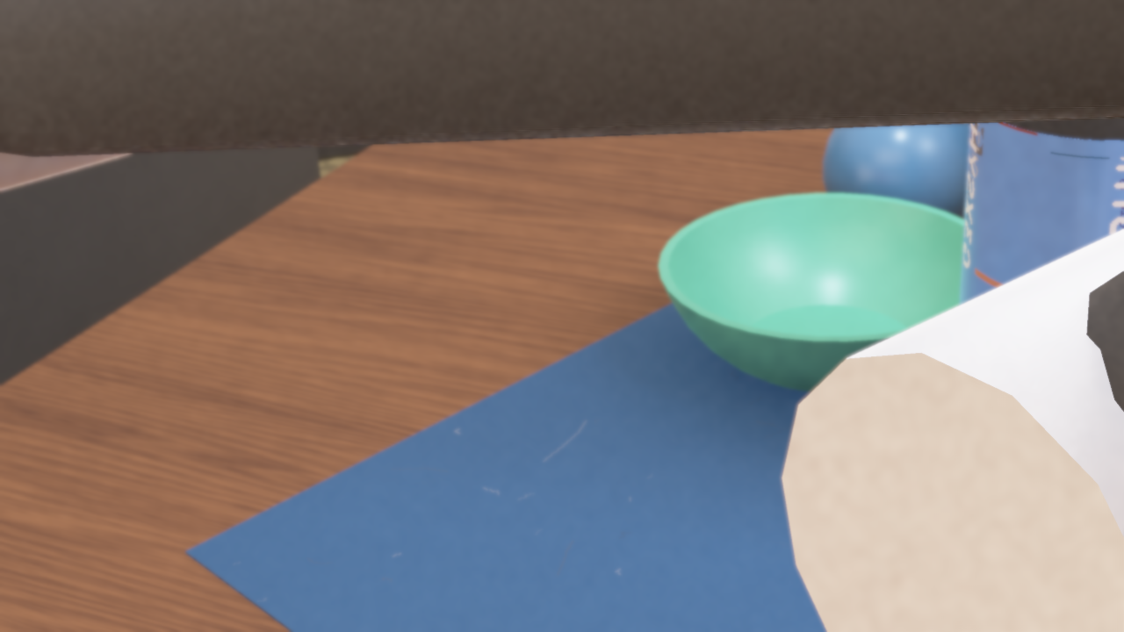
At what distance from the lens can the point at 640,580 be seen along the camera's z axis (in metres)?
0.416

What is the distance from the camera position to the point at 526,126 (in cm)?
21.5

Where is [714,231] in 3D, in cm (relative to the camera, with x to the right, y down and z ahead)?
(5.1, -2.8, 53.6)

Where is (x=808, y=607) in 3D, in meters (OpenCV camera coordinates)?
(0.062, 0.073, 0.402)

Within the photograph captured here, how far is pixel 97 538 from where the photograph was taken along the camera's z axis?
0.451m

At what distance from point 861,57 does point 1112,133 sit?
0.700ft

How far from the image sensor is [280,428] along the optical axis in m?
0.498

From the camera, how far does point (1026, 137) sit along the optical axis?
1.216 ft

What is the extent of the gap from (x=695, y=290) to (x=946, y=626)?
1.033ft

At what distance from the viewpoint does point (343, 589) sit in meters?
0.421

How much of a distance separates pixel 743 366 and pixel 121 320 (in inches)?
9.13

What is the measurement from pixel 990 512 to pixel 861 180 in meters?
0.373

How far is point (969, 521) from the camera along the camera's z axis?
20.0 centimetres

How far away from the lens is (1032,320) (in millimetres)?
203

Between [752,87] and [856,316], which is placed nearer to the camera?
[752,87]

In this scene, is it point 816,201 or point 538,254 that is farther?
point 538,254

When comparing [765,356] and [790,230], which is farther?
[790,230]
